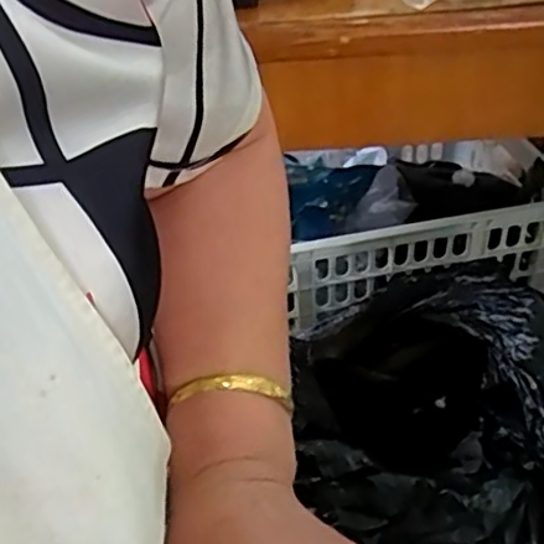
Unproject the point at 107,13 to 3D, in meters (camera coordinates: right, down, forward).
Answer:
(-0.046, -0.073, 0.209)

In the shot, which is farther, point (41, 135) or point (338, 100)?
point (338, 100)

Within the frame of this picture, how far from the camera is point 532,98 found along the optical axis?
0.63m

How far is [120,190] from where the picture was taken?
0.733ft

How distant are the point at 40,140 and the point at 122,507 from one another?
112mm

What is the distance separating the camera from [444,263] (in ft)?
3.07

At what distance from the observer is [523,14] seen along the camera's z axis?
575 millimetres

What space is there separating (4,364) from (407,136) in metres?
0.51

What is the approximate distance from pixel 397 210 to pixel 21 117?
81.0cm

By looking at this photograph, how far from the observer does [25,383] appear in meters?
0.19

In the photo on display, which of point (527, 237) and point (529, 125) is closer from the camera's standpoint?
point (529, 125)

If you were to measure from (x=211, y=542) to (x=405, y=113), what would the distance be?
0.46 metres

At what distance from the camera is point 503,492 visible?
575mm

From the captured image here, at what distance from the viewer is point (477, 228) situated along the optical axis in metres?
0.91

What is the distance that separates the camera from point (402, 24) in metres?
0.58

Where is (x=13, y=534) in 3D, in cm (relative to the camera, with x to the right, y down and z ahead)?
(-7.7, 7.8, 20.9)

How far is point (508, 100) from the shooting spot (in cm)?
63.0

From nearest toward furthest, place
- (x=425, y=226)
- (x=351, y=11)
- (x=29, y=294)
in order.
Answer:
(x=29, y=294)
(x=351, y=11)
(x=425, y=226)

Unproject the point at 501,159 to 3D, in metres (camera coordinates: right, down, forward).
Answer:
(0.341, -0.166, 1.105)

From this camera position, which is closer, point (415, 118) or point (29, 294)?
point (29, 294)

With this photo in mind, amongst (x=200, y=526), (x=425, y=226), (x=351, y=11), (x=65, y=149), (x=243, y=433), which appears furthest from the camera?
(x=425, y=226)

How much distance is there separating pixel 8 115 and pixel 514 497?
0.52 meters

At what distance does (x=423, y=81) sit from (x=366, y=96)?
0.05 m
